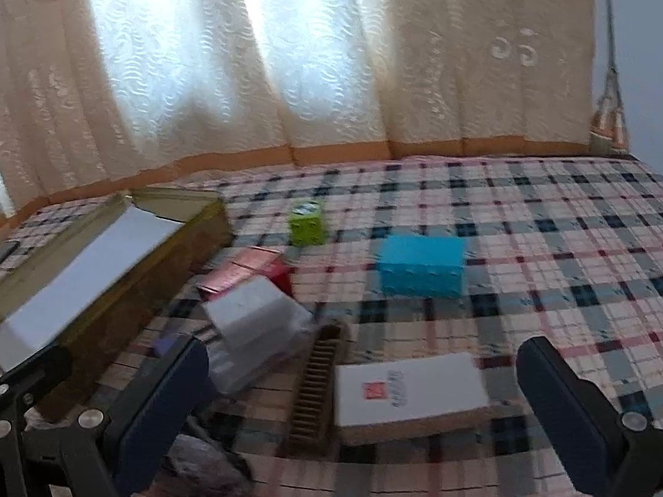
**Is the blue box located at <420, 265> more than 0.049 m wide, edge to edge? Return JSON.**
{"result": true}

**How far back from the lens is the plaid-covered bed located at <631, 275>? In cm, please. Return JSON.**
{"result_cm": 26.0}

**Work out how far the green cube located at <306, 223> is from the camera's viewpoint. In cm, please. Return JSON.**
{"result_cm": 35.3}

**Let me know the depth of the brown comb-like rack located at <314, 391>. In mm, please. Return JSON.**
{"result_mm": 202}

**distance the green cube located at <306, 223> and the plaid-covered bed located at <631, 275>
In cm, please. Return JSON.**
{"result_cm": 30.2}

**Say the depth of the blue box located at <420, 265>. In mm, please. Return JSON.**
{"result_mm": 267}

